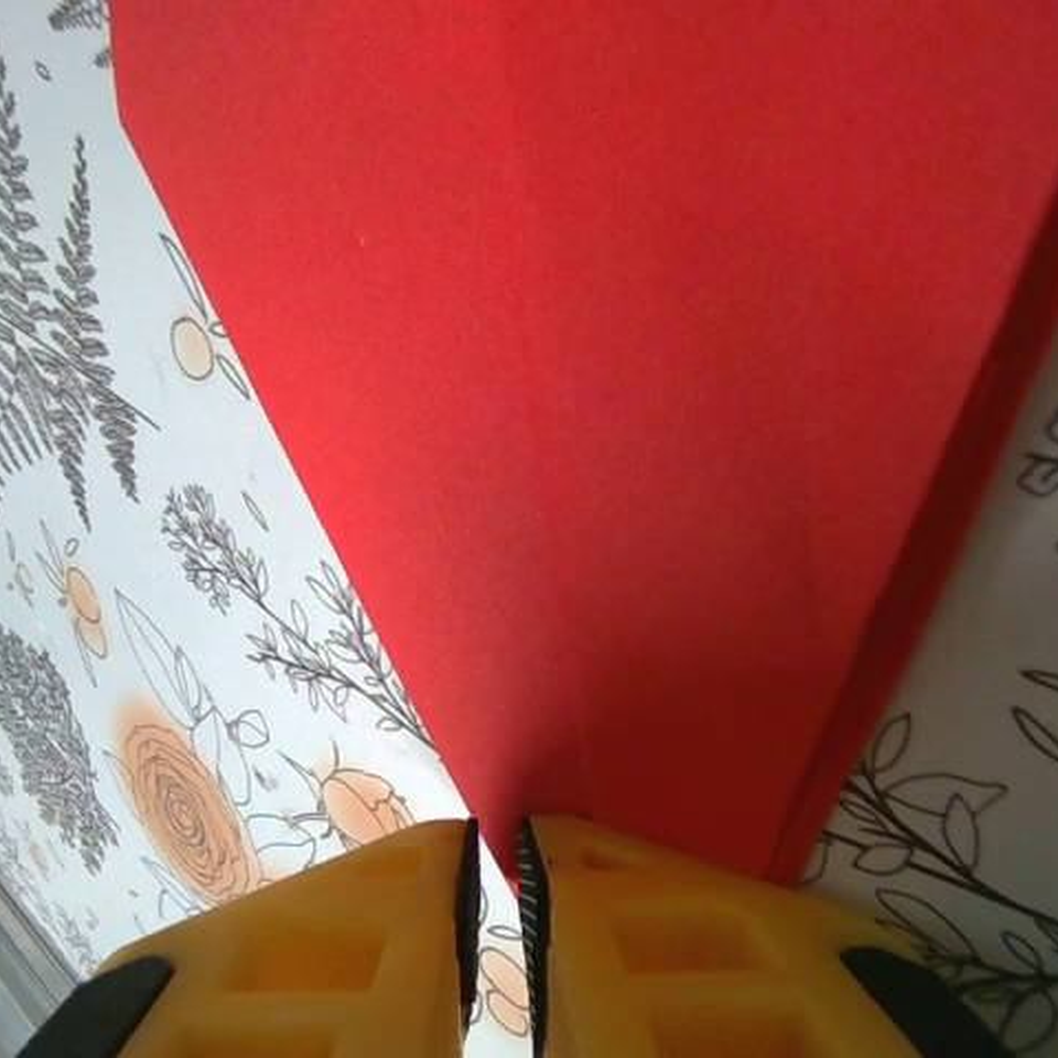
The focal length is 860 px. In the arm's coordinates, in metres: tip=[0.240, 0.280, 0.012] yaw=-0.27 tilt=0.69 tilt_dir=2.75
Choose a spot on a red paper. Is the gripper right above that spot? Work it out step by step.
Red paper: at (616, 303)
Going straight down, the gripper lands at: (513, 848)
Error right in the picture ≈ 0.012 m
Error up in the picture ≈ 0.059 m
Picture right, in the arm's axes = (cos(yaw), sin(yaw)) = (cos(-0.27), sin(-0.27)) = (0.964, -0.267)
Picture up, in the arm's axes = (-sin(yaw), cos(yaw)) = (0.267, 0.964)
Move = error right × picture right + error up × picture up = 0.012 × (0.964, -0.267) + 0.059 × (0.267, 0.964) = (0.027, 0.054) m
Goal = tip + move = (0.240, 0.280) + (0.027, 0.054) = (0.267, 0.334) m
Distance to move = √(0.027² + 0.054²) = 0.060 m
Lined up (within 0.02 m)? 0.060 ≥ 0.02, so no
